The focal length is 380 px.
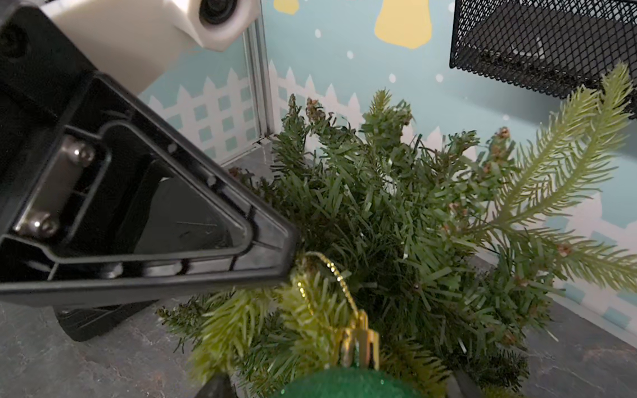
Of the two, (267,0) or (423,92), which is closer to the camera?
(423,92)

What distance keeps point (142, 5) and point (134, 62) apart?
2.2cm

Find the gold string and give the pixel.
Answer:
[340, 279]

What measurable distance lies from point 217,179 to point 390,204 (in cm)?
7.8

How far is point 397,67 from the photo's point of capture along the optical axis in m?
0.629

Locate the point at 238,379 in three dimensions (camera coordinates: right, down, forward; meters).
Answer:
(-0.030, 0.064, 0.147)

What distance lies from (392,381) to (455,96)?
22.17 inches

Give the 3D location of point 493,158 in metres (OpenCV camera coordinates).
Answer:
(0.062, -0.014, 0.130)

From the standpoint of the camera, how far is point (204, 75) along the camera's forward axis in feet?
2.671

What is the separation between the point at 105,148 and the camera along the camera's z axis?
0.411ft

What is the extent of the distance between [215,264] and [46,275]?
0.152 ft

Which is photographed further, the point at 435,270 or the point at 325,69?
the point at 325,69

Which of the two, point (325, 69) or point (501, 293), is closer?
point (501, 293)

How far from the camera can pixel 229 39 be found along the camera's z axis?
0.548 feet

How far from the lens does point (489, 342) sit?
0.550 feet

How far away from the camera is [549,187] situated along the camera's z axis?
18.9 cm

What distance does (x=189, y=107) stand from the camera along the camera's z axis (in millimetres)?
822

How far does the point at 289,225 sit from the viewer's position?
0.392 feet
